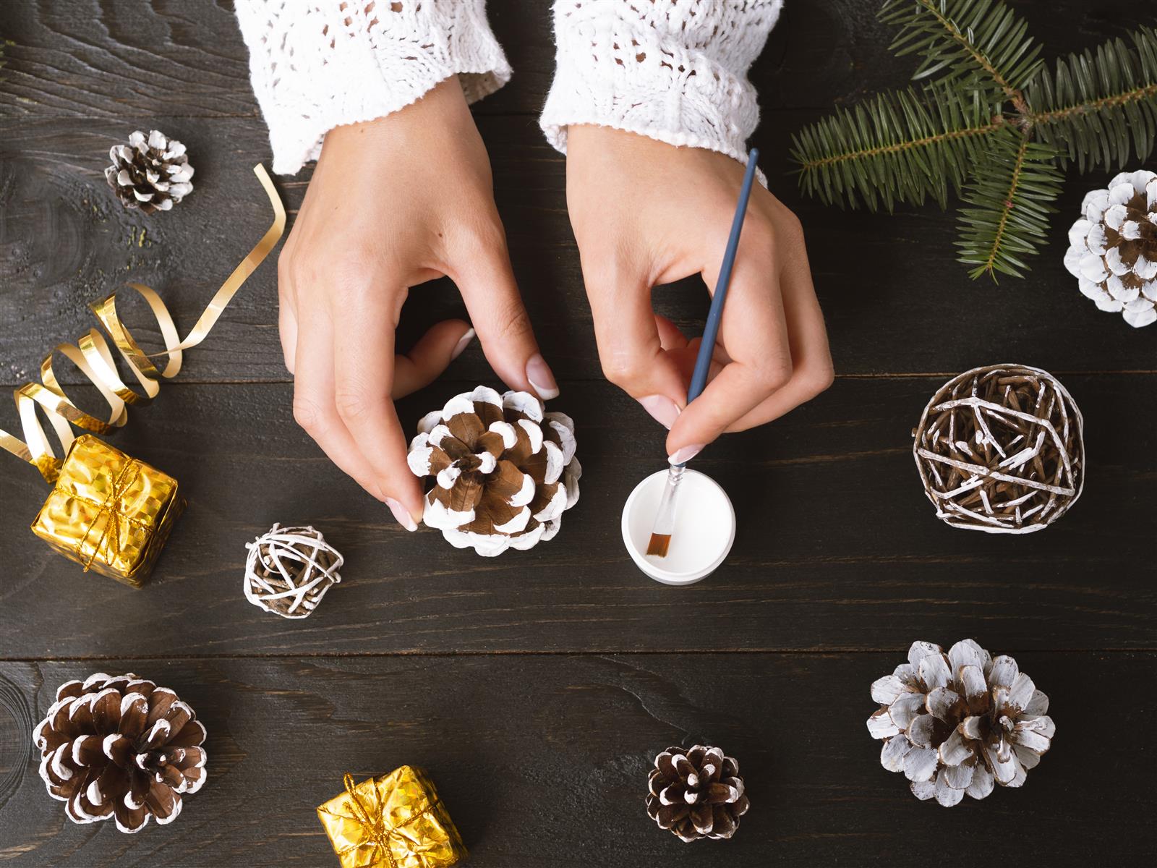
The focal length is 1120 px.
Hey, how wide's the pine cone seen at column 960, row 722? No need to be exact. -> I'd put it at 7 cm.
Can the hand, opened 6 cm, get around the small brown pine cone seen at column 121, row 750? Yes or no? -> no
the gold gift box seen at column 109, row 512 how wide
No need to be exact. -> I'd put it at 5 cm.
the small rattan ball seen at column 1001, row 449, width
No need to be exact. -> Something like 7 cm.
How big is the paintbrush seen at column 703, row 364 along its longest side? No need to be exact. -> Maybe 16 cm.
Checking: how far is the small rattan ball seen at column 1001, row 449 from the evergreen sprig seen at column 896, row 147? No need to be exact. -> ~14 cm
